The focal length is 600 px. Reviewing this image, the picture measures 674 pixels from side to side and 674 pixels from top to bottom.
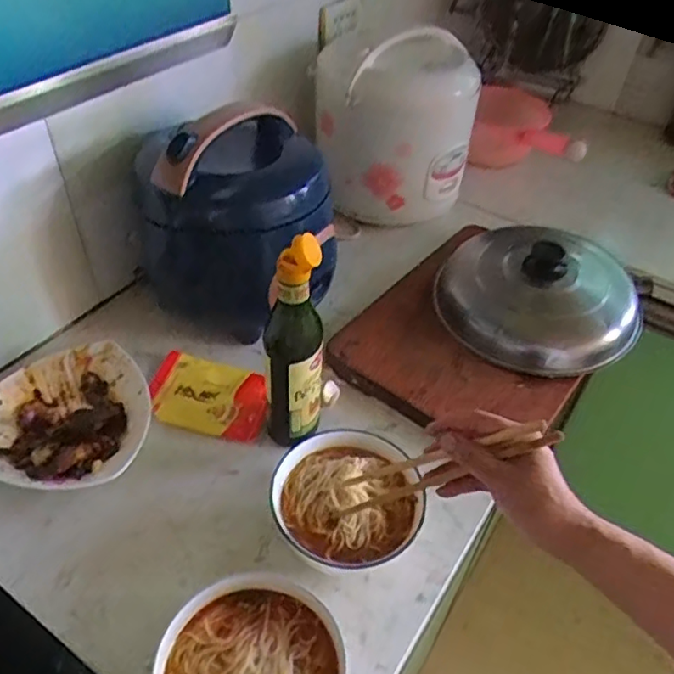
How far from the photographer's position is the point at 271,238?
2.261 feet

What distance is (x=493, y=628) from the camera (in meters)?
1.351

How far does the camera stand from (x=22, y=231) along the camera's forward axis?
2.335ft

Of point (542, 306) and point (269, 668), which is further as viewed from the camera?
point (542, 306)

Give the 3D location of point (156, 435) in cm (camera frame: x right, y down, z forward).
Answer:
(-20.6, 11.3, 68.5)

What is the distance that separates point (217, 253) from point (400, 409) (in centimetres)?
28.9

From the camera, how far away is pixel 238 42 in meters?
1.054

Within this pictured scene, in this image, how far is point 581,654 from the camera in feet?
4.335

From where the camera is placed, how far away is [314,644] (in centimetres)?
49.9

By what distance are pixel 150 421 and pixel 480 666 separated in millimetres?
1076

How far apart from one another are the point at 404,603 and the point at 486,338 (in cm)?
35.4

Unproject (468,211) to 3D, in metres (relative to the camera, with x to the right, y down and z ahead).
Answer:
(0.230, -0.219, 1.050)

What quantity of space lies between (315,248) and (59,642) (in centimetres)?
41.2

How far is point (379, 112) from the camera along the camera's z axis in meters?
0.879

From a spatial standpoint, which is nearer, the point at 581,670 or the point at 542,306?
the point at 542,306

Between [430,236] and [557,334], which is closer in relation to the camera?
[557,334]

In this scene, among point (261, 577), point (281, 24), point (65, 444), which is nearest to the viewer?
point (261, 577)

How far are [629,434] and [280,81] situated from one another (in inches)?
39.01

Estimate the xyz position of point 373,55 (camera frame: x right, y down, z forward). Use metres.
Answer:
(0.053, -0.403, 0.860)

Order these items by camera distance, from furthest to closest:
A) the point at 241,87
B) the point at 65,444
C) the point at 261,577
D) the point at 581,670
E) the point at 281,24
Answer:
the point at 581,670
the point at 241,87
the point at 281,24
the point at 65,444
the point at 261,577

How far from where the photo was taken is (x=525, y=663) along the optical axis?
1.336 m

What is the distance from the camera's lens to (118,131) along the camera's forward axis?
2.419 ft

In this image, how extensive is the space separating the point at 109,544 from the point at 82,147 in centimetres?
45.5
